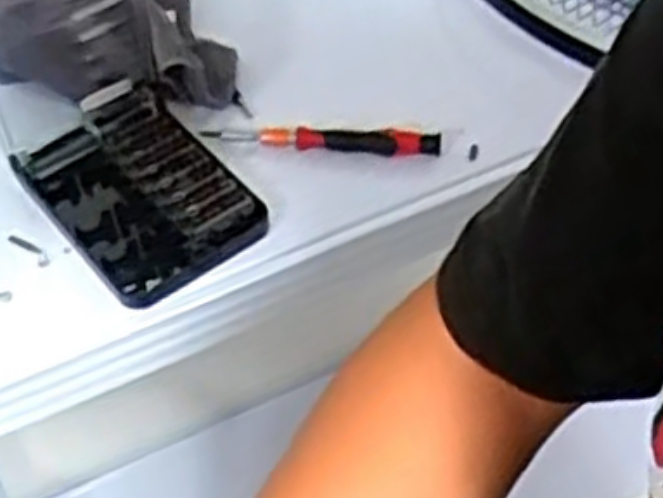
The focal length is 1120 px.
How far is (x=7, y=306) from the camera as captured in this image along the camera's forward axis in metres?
0.685

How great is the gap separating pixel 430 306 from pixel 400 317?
12 millimetres

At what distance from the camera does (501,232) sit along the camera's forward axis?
416 mm

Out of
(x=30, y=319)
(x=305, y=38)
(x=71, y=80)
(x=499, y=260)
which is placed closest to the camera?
(x=499, y=260)

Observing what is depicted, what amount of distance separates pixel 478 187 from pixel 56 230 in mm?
277

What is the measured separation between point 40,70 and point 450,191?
0.288 metres

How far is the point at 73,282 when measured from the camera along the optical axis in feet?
2.276

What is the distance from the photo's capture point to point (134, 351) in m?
0.686

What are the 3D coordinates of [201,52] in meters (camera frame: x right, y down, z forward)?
(-0.095, -0.143, 0.812)

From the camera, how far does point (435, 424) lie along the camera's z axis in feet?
1.414

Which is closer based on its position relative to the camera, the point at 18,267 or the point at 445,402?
the point at 445,402

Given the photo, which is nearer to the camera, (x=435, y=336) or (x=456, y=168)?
(x=435, y=336)

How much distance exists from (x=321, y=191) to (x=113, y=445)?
31.68 inches

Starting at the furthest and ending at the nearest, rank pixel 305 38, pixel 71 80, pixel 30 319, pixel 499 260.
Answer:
pixel 305 38 → pixel 71 80 → pixel 30 319 → pixel 499 260

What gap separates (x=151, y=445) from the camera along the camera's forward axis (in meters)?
1.463

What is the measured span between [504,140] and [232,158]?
0.182 metres

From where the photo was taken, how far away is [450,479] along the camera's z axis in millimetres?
429

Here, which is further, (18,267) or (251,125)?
(251,125)

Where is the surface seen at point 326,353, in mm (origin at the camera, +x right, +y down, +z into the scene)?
(-7, 142, 1527)

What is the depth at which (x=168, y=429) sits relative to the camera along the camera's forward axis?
4.810 ft

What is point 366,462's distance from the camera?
0.425 m

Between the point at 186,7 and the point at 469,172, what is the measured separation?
27.3 cm

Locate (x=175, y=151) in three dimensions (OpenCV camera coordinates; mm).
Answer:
(-103, -65, 737)
